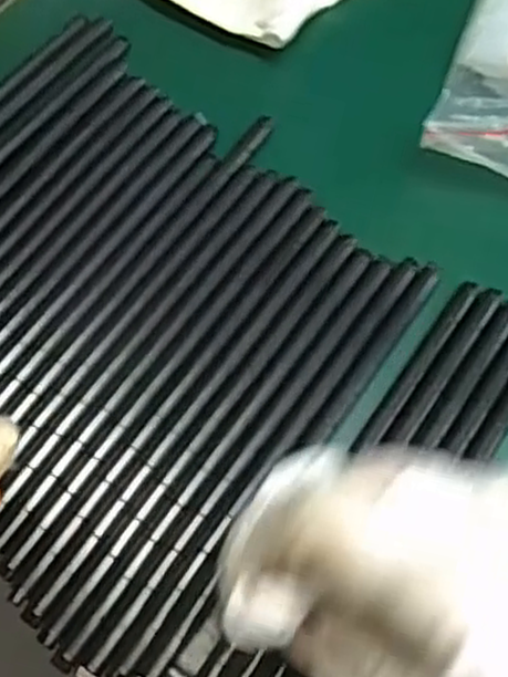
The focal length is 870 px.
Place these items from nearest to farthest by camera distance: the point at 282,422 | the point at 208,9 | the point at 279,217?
the point at 282,422 < the point at 279,217 < the point at 208,9

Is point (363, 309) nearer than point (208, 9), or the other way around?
point (363, 309)

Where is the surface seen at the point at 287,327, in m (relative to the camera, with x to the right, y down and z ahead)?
(0.011, -0.003, 0.306)

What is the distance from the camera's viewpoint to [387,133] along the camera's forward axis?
0.348m

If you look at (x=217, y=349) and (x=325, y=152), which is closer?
(x=217, y=349)

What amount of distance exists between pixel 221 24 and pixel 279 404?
17.2cm

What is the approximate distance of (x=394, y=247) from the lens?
322 mm

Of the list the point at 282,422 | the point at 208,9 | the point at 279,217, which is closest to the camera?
the point at 282,422

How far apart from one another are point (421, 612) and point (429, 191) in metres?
0.197

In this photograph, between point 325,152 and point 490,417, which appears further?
point 325,152

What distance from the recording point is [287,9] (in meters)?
0.364

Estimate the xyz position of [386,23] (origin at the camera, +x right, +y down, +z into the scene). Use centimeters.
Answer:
(5.6, -13.2, 37.7)

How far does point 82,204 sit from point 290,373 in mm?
106

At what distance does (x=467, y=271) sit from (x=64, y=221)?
14.9cm

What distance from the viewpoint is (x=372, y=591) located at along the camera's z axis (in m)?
0.187

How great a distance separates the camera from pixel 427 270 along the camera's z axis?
1.041 feet

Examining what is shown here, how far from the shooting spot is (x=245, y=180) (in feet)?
1.105

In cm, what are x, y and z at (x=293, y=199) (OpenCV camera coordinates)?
(1.5, -5.2, 33.3)

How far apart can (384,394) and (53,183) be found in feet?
0.493

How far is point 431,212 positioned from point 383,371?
7.1 centimetres

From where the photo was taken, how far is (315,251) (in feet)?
1.053

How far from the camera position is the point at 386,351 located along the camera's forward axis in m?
0.303

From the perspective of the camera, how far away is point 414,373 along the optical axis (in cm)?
29.9
